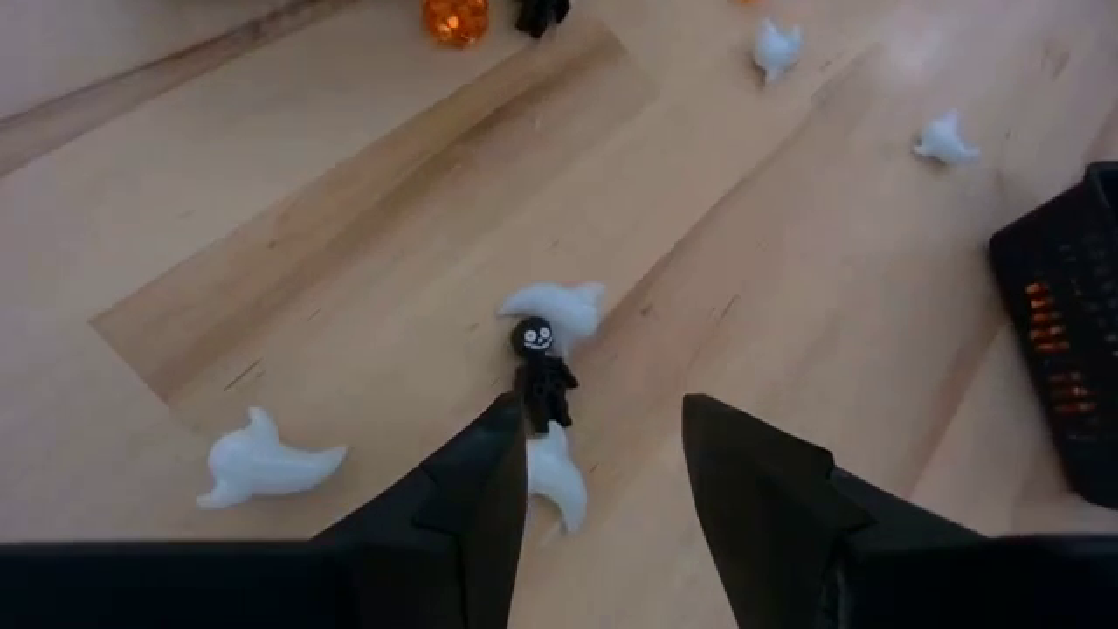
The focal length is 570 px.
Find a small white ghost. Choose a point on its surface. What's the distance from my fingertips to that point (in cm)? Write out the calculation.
Where the fingertips would meet: at (616, 418), depth ≈ 11.0 cm
Small white ghost: at (940, 145), depth ≈ 27.6 cm
Forward = object depth - fingertip depth = 27.6 - 11.0 = 16.6 cm
Right of the fingertips ≈ 17.6 cm
Down from the fingertips ≈ -10.5 cm
Total distance = √(forward² + right² + down²) = √(16.6² + 17.6² + (-10.5)²) = 26.4 cm
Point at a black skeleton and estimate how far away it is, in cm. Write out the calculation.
Position in the image: (545, 378)
Opposite edges: (517, 325), (565, 427)
Size in the image = √((565 - 517)² + (427 - 325)²) = 113 px
Actual size ≈ 3.5 cm
Distance = focal length × actual size / size in the image = 570 × 3.5 / 113 = 17.7 cm
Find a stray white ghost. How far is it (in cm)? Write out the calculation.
Position in the image: (257, 469)
Opposite edges: (211, 448), (300, 490)
Size in the image = √((300 - 211)² + (490 - 448)²) = 98 px
Actual size ≈ 2.4 cm
Distance = focal length × actual size / size in the image = 570 × 2.4 / 98 = 14.0 cm
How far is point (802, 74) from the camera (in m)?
0.26
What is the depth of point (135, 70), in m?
0.16
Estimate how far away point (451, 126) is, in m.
0.19
